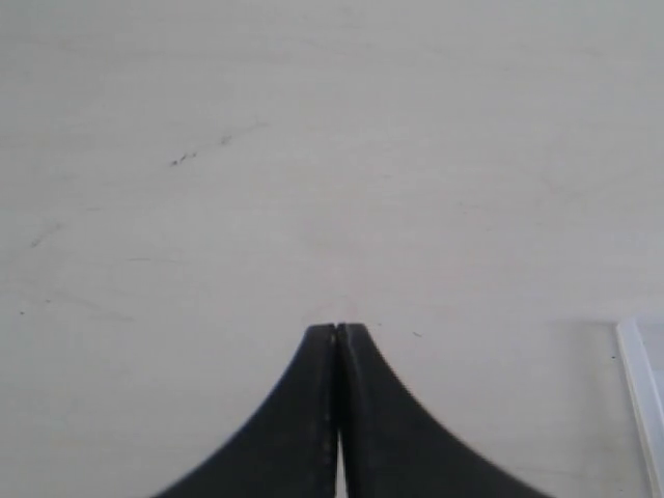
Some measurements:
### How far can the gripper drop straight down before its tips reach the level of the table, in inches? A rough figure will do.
5 inches

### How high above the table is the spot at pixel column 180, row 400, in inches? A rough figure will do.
0 inches

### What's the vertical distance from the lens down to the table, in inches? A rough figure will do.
9 inches

